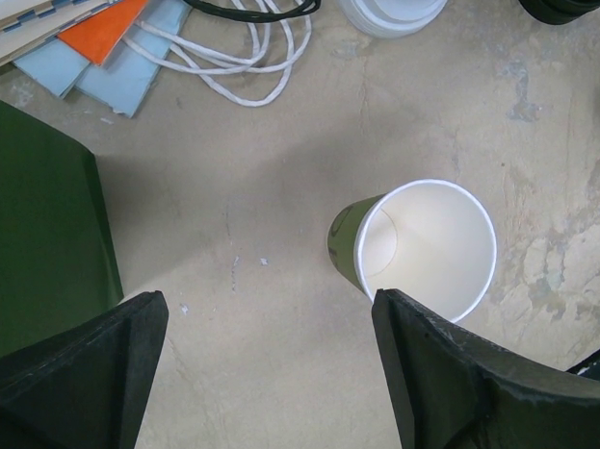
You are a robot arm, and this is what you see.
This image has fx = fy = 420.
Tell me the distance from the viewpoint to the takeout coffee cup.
32 cm

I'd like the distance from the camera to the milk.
not in view

